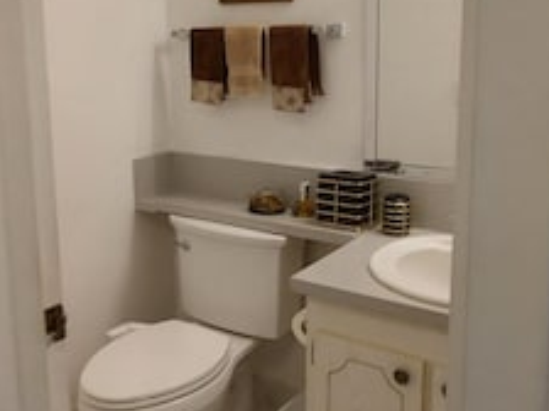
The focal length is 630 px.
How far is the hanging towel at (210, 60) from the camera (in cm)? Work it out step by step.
Edges: (207, 26), (209, 103)
Real span ≈ 27.0 cm
Span in the image = √((209 - 207)² + (103 - 26)²) = 77 px
Depth = focal length · real span / span in the image = 630 · 27.0 / 77 = 220.9 cm
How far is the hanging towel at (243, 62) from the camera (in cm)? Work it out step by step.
Edges: (244, 25), (247, 95)
Real span ≈ 23.6 cm
Span in the image = √((247 - 244)² + (95 - 25)²) = 70 px
Depth = focal length · real span / span in the image = 630 · 23.6 / 70 = 212.4 cm
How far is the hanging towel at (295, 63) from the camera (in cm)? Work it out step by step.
Edges: (290, 24), (298, 111)
Real span ≈ 28.2 cm
Span in the image = √((298 - 290)² + (111 - 24)²) = 87 px
Depth = focal length · real span / span in the image = 630 · 28.2 / 87 = 204.2 cm
